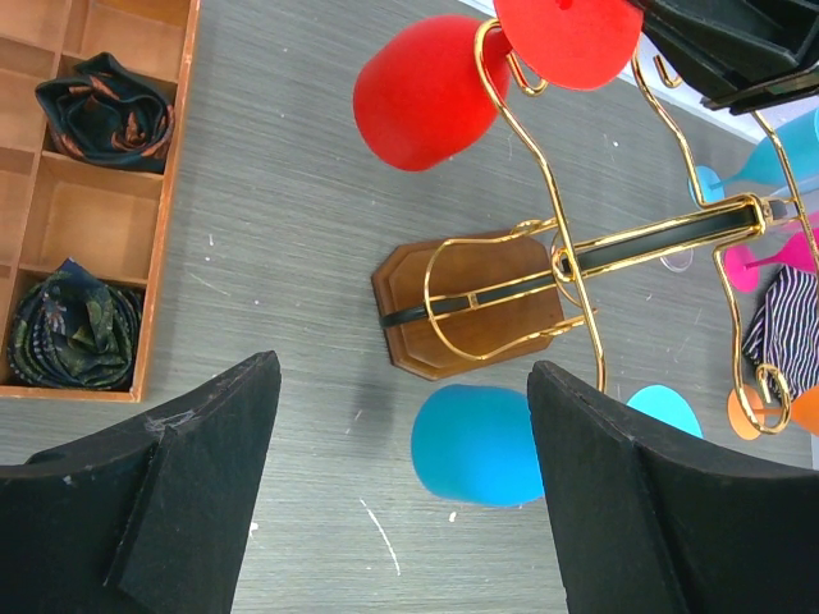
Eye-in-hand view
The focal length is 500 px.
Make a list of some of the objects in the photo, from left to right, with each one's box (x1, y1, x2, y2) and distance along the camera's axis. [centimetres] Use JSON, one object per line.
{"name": "wooden compartment box", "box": [0, 0, 200, 402], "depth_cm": 39.0}
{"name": "dark green folded cloth", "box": [8, 260, 142, 390], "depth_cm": 32.9}
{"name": "dark green folded cloth", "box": [36, 52, 174, 173], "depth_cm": 36.8}
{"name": "blue wine glass", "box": [411, 385, 545, 507], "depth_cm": 31.1}
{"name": "pink wine glass", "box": [724, 233, 816, 292], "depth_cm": 72.5}
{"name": "black striped cloth", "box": [742, 266, 819, 398], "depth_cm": 70.5}

